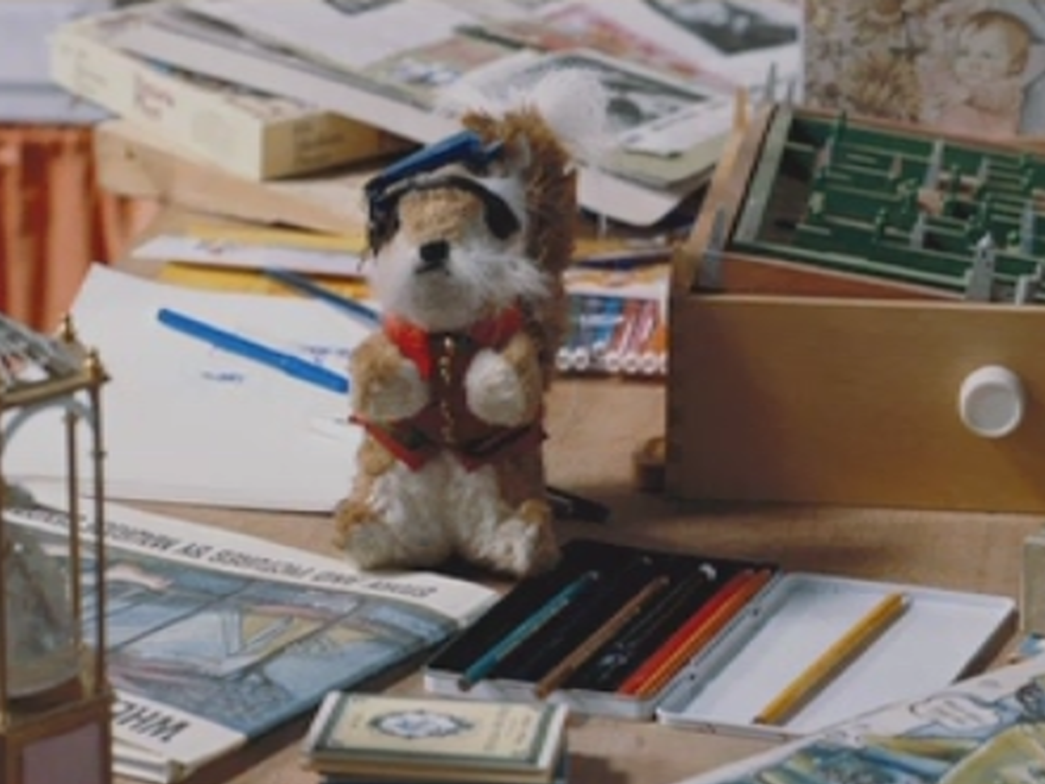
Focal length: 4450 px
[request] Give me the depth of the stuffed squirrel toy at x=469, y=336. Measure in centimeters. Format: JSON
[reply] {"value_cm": 193.4}
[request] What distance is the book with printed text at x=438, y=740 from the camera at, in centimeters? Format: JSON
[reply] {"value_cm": 172.3}
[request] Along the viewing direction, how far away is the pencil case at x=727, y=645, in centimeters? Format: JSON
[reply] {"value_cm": 187.9}
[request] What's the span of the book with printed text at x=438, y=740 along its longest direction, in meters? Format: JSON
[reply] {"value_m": 0.099}
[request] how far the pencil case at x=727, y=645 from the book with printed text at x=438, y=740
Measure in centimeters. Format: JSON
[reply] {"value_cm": 19.9}
